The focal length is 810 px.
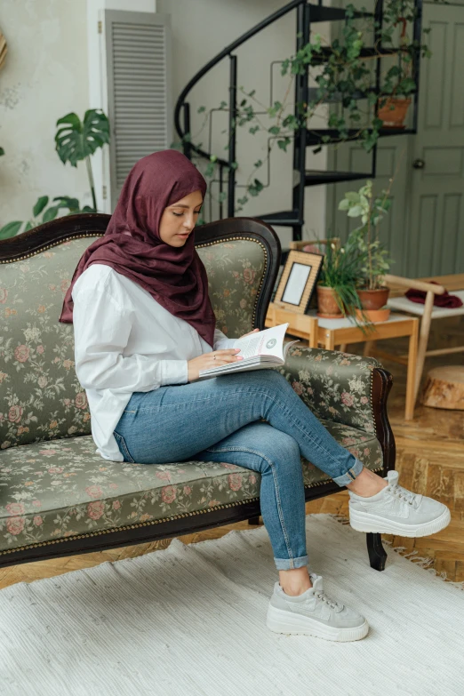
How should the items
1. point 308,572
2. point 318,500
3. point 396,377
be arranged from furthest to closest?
point 396,377
point 318,500
point 308,572

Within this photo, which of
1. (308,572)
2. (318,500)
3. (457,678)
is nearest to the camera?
(457,678)

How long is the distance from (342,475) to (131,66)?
10.1 feet

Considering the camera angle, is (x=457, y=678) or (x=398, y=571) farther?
(x=398, y=571)

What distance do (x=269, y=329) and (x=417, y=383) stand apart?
1.88 meters

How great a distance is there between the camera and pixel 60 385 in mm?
2355

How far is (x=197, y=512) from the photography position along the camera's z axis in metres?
2.08

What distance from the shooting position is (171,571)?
8.13ft

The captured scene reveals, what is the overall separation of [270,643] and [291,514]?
34 centimetres

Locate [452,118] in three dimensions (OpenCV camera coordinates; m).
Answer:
(1.71, -1.79, 6.29)

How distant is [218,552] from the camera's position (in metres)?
2.60

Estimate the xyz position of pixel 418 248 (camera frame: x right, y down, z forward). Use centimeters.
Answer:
(146, -78, 631)

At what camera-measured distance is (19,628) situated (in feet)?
7.14

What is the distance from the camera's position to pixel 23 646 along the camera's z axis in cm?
210

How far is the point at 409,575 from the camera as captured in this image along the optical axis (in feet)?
8.04

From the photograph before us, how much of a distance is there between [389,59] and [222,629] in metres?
4.72

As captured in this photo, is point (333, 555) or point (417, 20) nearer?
point (333, 555)

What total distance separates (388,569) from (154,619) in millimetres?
749

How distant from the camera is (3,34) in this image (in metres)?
4.34

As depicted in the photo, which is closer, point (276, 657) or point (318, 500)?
point (276, 657)

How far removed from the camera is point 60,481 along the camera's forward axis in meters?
1.98

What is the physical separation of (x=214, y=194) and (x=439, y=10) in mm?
2341

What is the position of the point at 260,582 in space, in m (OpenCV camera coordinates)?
(0.09, 0.70, 2.41)
